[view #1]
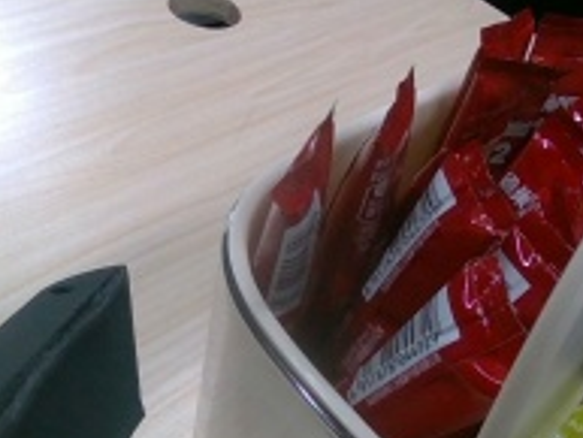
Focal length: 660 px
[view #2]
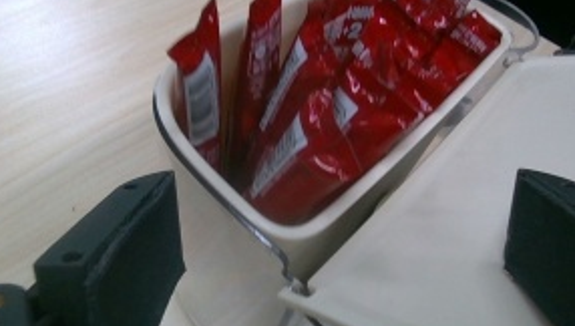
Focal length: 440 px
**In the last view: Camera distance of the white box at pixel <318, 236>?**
4.4 in.

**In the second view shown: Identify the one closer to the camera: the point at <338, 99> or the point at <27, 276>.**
The point at <338, 99>.

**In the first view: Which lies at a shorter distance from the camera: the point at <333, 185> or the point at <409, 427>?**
The point at <409, 427>.

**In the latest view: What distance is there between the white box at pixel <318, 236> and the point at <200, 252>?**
2.2 in.

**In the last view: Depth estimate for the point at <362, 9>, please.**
6.7 in.

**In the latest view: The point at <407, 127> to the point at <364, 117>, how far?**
0.5 in.

